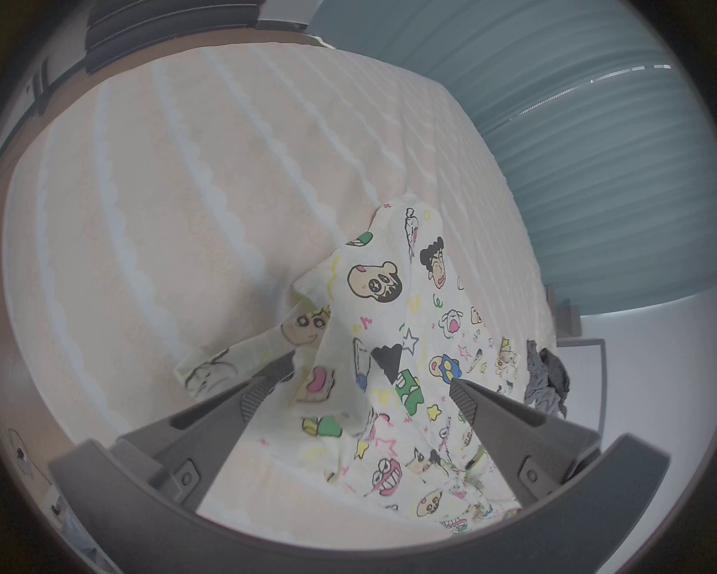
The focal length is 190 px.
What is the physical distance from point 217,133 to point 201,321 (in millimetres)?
168

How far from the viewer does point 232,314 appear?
0.119 m

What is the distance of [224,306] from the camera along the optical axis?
0.117 m

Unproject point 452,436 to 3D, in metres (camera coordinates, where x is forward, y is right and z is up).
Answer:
(0.228, 0.141, -0.224)

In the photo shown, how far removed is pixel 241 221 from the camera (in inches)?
5.15

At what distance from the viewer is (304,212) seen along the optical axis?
0.532ft

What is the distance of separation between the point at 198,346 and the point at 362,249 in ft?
0.500

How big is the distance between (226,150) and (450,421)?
16.13 inches

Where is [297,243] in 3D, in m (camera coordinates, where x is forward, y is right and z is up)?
(0.154, -0.050, 0.036)

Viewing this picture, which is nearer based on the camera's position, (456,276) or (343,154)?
(343,154)

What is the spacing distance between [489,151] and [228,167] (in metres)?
1.155

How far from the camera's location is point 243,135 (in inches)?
5.41

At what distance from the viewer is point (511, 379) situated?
0.374 metres

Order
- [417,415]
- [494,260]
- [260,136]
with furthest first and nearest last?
[494,260]
[417,415]
[260,136]

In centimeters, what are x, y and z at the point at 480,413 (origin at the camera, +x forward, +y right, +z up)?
(6.4, 5.1, -5.3)

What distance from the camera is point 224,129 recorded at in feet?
0.418

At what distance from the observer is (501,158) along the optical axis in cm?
92.6

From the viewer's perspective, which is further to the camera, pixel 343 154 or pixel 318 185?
pixel 343 154

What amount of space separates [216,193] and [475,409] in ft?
0.703

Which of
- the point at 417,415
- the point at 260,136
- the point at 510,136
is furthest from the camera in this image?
the point at 510,136

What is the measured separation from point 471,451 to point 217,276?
0.456 meters

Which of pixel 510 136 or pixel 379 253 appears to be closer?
pixel 379 253

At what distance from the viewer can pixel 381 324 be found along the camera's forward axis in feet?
0.525
